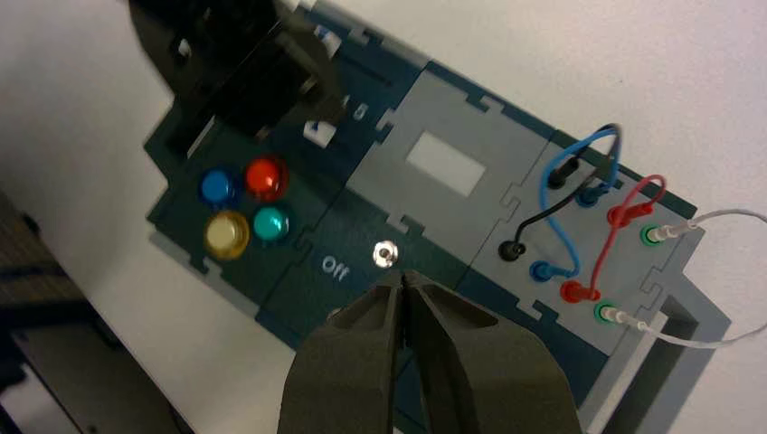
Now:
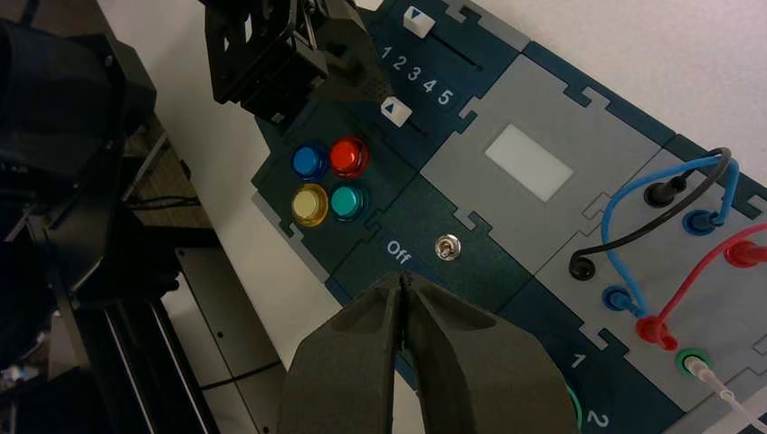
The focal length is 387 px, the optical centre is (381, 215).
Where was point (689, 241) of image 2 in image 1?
[584, 212]
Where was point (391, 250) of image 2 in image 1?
[326, 267]
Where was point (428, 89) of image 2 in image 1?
[342, 105]
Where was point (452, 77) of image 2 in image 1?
[365, 93]
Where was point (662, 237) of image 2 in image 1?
[564, 213]
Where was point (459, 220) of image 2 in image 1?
[393, 225]
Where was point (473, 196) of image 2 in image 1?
[402, 201]
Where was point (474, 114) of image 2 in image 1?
[390, 125]
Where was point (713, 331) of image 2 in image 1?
[613, 282]
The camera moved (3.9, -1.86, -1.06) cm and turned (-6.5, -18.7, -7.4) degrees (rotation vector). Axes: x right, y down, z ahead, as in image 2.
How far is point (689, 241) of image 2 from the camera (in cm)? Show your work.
Same point in image 1: (584, 212)
Lens distortion: small
Corrected for the turn = (584, 212) rotated by (6.5, 18.7, 7.4) degrees = (790, 204)
Disparity in x = 790 - 689 = 101 px
Pixels from centre = 790 - 381 = 409 px
Depth = (focal length × move right - pixels from centre × move ahead) / disparity = (387 × 3.9 - 409 × (-1.06)) / 101 = (1509.3 - (-433.54)) / 101 = 1942.84 / 101 = 19.2 cm
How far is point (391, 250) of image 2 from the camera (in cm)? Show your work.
Same point in image 1: (326, 267)
Lens distortion: small
Corrected for the turn = (326, 267) rotated by (6.5, 18.7, 7.4) degrees = (450, 223)
Disparity in x = 450 - 391 = 59 px
Pixels from centre = 450 - 381 = 69 px
Depth = (focal length × move right - pixels from centre × move ahead) / disparity = (387 × 3.9 - 69 × (-1.06)) / 59 = (1509.3 - (-73.14)) / 59 = 1582.44 / 59 = 26.8 cm
